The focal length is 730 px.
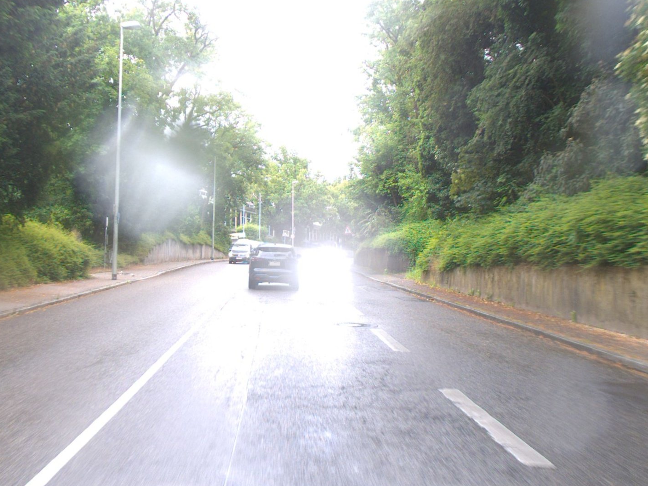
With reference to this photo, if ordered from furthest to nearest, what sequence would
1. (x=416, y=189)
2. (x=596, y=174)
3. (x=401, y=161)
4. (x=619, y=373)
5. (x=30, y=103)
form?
1. (x=401, y=161)
2. (x=416, y=189)
3. (x=30, y=103)
4. (x=596, y=174)
5. (x=619, y=373)

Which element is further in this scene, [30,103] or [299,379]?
[30,103]

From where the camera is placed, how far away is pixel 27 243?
83.7ft

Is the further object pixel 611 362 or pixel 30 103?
pixel 30 103

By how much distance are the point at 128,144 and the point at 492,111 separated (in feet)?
71.8

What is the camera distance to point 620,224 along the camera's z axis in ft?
44.0

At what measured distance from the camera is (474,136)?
24996 mm

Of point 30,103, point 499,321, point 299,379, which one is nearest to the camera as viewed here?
point 299,379

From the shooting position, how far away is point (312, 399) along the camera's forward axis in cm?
756

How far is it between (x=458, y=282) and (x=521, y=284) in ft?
21.9

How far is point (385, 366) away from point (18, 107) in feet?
50.3

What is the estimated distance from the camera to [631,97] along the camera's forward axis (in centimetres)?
1219

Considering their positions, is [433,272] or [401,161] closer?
[433,272]

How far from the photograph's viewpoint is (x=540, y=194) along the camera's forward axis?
20016mm

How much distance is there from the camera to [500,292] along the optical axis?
831 inches

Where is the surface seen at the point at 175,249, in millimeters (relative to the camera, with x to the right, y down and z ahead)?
(-11579, 462, 56729)

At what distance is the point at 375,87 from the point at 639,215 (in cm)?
4700

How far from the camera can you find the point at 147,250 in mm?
45500

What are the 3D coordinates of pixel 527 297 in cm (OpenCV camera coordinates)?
(515, 131, 1884)

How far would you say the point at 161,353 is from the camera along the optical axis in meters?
10.6

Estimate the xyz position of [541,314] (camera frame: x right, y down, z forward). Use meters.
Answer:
(5.06, 1.60, 17.34)

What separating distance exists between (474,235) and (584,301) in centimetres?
834

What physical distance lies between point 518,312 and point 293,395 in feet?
38.1
